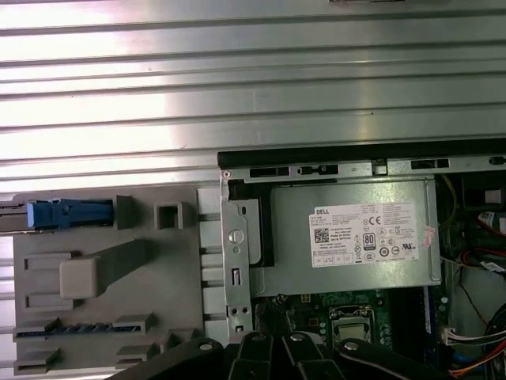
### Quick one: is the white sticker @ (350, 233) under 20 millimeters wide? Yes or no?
no

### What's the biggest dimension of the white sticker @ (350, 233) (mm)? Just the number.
77

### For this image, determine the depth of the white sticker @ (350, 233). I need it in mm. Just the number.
222

